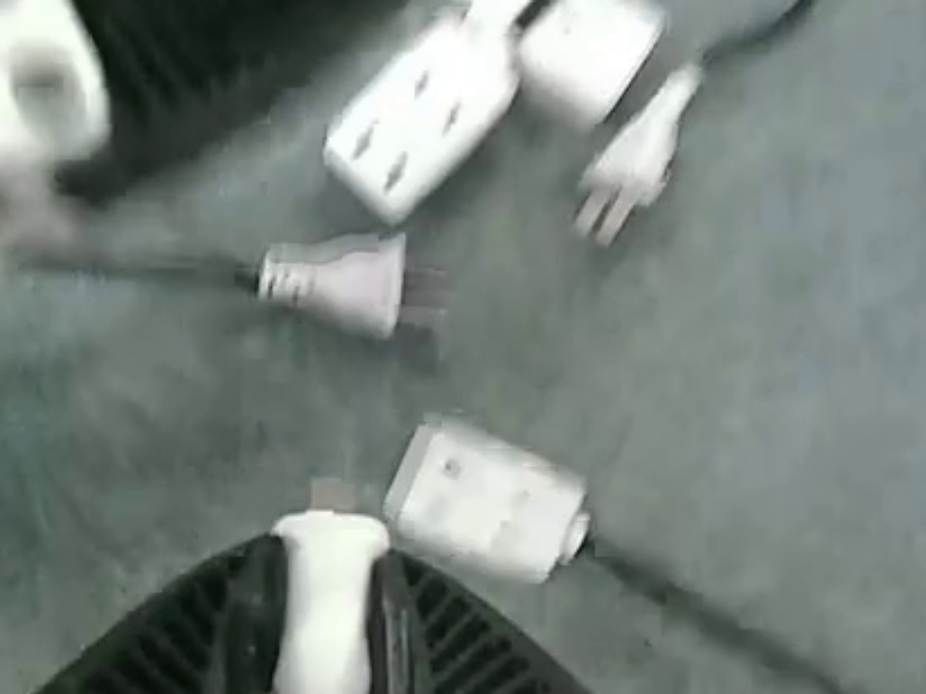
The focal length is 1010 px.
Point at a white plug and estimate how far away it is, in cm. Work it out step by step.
Location: (426, 113)
Opposite edges: (350, 188), (501, 36)
Size in pixels = sqrt((501 - 350)^2 + (188 - 36)^2) = 214 px
Physical size ≈ 6.5 cm
Distance from the camera = focal length * physical size / size in pixels = 1010 * 6.5 / 214 = 30.7 cm
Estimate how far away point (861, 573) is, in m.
0.33
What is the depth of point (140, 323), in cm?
29.3
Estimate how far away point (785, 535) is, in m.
0.32
